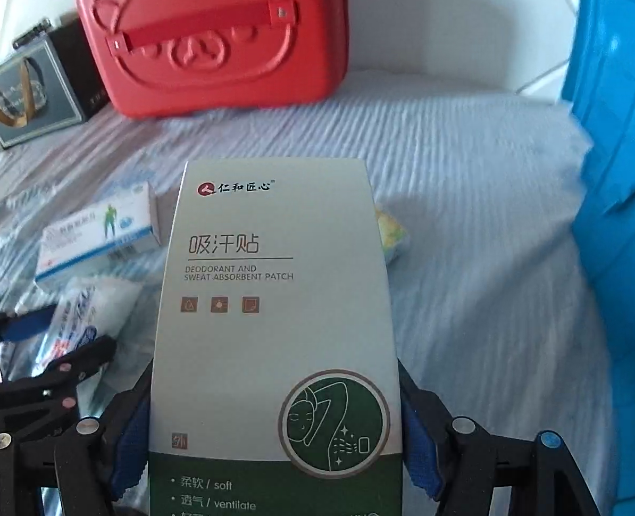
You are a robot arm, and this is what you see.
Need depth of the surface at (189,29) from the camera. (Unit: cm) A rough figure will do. 25 cm
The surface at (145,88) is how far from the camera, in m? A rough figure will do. 0.30 m
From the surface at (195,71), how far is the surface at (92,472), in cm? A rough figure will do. 35 cm
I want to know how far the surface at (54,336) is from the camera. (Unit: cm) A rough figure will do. 16 cm
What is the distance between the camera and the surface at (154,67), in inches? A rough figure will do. 11 in
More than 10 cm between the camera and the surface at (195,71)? yes
